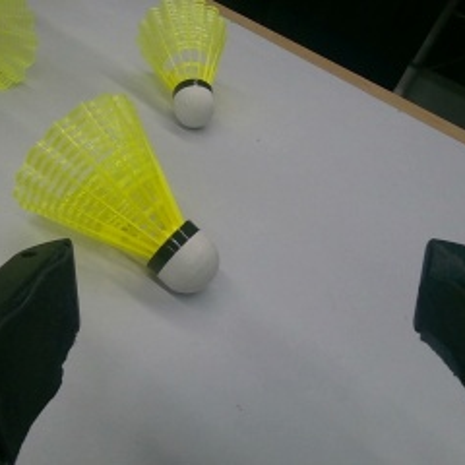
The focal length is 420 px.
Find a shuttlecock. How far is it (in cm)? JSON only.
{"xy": [183, 31], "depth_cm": 26.9}
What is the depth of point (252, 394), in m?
0.154
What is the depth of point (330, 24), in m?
1.596
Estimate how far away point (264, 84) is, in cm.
35.5
